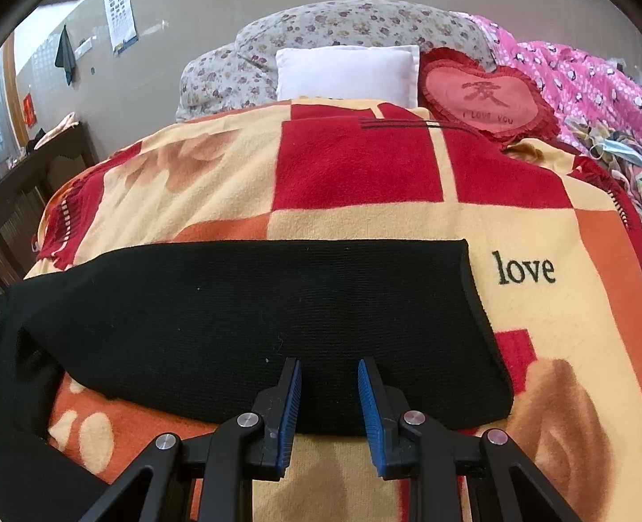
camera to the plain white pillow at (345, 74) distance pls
I'd say 60.5 cm.
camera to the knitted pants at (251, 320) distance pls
I'd say 13.8 cm.
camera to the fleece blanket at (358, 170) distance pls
I'd say 19.6 cm.
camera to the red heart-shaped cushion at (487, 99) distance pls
I'd say 53.6 cm.
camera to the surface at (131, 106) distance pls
I'd say 104.8 cm.
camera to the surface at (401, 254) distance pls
I'd say 15.5 cm.
